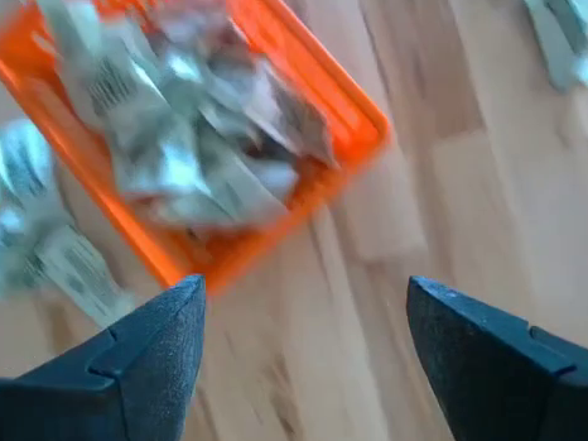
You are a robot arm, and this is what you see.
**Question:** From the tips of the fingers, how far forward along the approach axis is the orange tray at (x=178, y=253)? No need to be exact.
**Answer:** approx. 8 centimetres

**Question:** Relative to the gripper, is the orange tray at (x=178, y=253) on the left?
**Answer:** yep

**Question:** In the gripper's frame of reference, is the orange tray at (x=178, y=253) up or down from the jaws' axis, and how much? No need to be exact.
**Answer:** down: 3 centimetres

